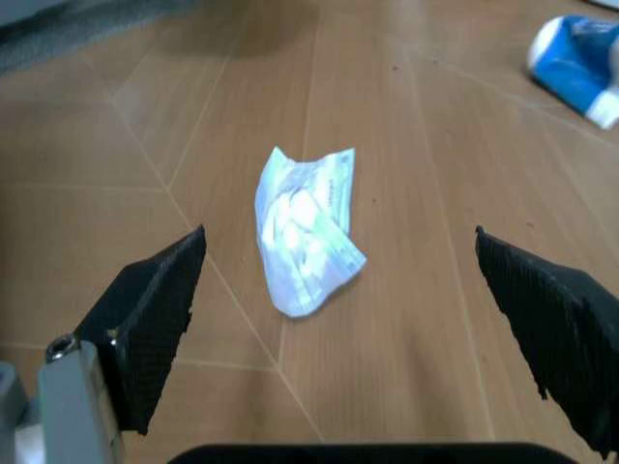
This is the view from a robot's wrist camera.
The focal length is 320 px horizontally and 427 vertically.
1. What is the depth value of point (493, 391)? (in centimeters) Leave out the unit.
21.8
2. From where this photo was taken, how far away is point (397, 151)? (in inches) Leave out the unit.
14.1
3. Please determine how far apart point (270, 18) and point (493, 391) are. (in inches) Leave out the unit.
22.3
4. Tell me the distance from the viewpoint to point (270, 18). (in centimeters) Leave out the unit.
58.3
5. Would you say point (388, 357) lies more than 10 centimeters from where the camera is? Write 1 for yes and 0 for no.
1
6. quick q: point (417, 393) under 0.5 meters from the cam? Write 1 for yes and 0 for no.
1
